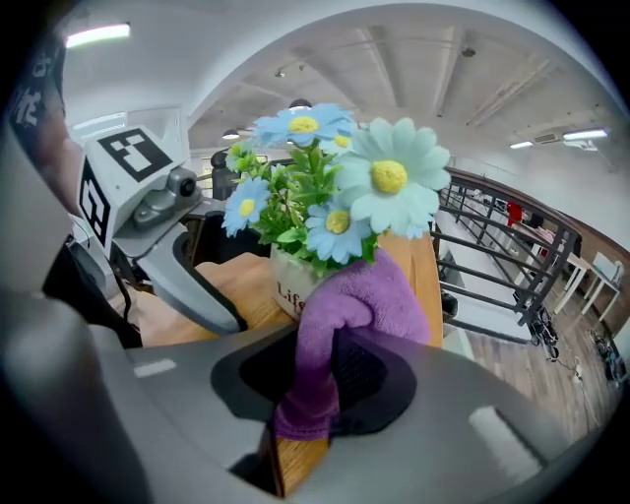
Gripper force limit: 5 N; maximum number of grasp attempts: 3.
Question: Is it the case that the purple cloth at [380, 295] is closer to the camera than the spot at [238, 174]? Reply YES or NO.
Answer: YES

Question: Distance of the purple cloth at [380, 295] relative to the spot at [383, 264] (cm)?
Answer: approx. 2.3 centimetres

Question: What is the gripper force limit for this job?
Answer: 5 N

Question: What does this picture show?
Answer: A wide-angle view from a gripper shows a pot of blue daisy-like flowers and a purple cloth on a wooden surface, with a second gripper device to the left in a large indoor room.

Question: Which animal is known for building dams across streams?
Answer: The beaver is known for building dams across streams.

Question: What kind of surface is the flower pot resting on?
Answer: A wooden surface

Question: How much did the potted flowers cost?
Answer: Can't tell from the photo

